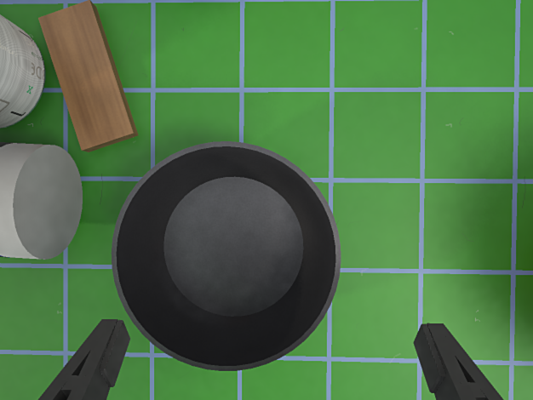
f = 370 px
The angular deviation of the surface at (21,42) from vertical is 1°.
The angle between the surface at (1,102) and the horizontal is 90°.
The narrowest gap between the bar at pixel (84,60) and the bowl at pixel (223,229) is 33 millimetres.
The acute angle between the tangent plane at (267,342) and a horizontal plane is 78°.
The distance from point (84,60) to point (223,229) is 105 millimetres.
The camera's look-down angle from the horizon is 89°.
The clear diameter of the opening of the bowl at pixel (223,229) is 86 millimetres.
